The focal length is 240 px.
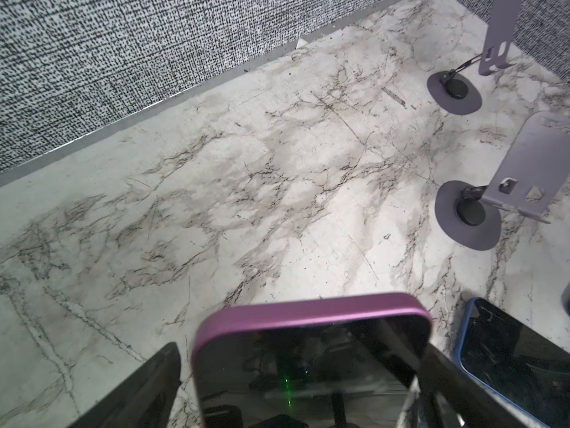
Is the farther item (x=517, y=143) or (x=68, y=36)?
(x=68, y=36)

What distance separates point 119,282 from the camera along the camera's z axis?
22.2cm

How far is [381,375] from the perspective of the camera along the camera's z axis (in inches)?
2.88

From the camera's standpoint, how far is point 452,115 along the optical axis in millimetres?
331

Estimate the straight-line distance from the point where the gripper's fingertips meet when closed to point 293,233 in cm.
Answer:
16.0

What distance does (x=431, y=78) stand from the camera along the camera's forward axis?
0.355m

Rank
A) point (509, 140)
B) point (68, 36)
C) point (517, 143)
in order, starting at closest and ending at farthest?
point (517, 143) < point (68, 36) < point (509, 140)

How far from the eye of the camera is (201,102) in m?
0.304

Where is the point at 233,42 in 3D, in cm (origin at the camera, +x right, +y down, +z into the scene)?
(-7.0, -22.0, 33.4)

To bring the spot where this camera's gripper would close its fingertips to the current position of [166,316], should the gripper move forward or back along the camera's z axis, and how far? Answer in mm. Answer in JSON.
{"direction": "forward", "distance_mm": 120}

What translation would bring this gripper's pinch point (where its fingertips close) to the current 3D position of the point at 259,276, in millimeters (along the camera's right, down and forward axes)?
(-28, 6, 138)

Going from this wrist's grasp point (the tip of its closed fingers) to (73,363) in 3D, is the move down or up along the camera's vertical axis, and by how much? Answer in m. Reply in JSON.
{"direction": "down", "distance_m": 0.061}

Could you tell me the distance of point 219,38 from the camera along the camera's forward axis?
0.321 metres

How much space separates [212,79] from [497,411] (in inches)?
15.20

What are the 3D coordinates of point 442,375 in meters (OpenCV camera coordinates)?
(0.051, 0.048, 0.074)

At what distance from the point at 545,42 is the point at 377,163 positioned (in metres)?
0.455

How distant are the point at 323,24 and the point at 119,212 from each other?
388 mm

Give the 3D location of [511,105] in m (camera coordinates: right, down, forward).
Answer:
(0.345, -0.154, 0.351)

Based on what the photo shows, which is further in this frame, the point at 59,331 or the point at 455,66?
the point at 455,66

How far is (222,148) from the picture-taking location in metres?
0.283

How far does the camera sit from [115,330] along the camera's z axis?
0.208 m

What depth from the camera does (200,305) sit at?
8.66 inches

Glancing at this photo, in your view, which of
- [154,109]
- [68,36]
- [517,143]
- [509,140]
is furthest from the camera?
[509,140]

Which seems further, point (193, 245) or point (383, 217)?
point (383, 217)

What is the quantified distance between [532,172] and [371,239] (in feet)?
0.495

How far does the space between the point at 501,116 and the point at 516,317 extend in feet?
0.884

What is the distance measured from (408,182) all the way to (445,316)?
0.470 feet
